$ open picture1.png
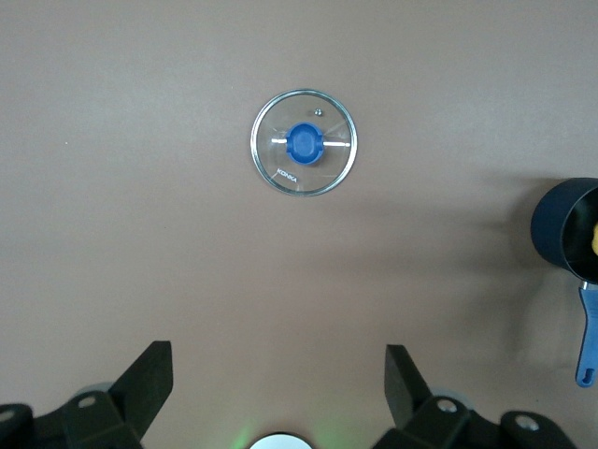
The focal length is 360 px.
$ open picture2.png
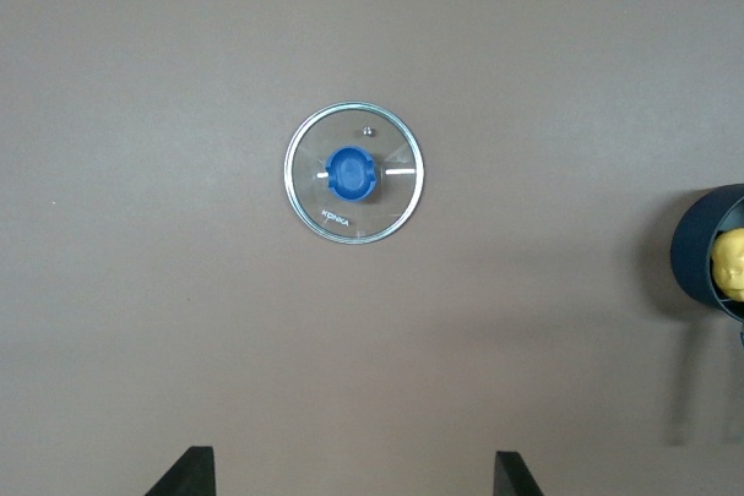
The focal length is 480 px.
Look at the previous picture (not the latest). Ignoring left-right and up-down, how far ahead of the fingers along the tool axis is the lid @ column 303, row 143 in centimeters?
39.6
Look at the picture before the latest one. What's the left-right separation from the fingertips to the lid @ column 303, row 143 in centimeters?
1.2 to the right
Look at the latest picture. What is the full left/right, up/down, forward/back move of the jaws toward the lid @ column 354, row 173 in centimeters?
2.5 to the left, 17.3 up, 39.7 forward
